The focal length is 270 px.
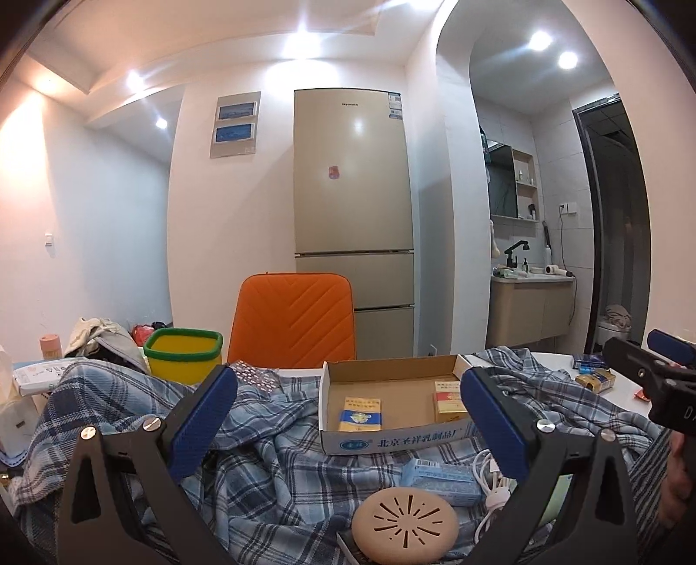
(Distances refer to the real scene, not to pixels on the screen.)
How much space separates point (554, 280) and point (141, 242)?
4020 millimetres

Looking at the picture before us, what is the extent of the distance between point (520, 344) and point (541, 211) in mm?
1198

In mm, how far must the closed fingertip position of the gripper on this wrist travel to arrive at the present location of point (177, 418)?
85

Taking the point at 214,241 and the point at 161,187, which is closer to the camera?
the point at 214,241

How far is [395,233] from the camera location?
1.134 meters

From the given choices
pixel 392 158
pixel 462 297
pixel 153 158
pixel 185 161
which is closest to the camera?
pixel 392 158

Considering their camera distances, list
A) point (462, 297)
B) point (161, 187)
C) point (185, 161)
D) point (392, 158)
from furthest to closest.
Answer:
point (161, 187) > point (185, 161) > point (462, 297) > point (392, 158)

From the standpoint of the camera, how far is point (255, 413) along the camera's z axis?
29.9 centimetres

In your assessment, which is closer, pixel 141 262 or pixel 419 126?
pixel 419 126

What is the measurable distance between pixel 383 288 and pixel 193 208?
4.257 ft

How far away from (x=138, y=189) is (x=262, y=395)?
3.388 meters

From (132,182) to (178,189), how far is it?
1716 millimetres

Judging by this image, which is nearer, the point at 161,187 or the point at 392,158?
the point at 392,158

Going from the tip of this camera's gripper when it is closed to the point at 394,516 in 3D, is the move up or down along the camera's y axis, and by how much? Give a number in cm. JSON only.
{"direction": "down", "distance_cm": 13.7}

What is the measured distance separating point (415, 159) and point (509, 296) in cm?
105.9

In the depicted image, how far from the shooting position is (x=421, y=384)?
16.58 inches

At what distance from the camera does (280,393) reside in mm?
412

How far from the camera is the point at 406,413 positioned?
0.345 m

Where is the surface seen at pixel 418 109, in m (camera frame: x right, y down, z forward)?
(0.474, -1.189, 1.423)

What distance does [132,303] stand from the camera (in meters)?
2.367

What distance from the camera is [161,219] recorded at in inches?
111.24

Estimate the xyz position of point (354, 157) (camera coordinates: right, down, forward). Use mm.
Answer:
(33, -582, 1068)

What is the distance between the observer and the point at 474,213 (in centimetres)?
124.3

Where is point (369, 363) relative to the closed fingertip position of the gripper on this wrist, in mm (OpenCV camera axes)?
(39, 88, 309)

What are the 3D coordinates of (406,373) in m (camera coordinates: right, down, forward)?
(0.105, 0.146, 0.442)

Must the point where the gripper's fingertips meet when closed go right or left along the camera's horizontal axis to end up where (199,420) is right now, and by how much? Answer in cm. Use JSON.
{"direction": "left", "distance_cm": 4.9}

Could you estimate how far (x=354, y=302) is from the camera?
1149 mm
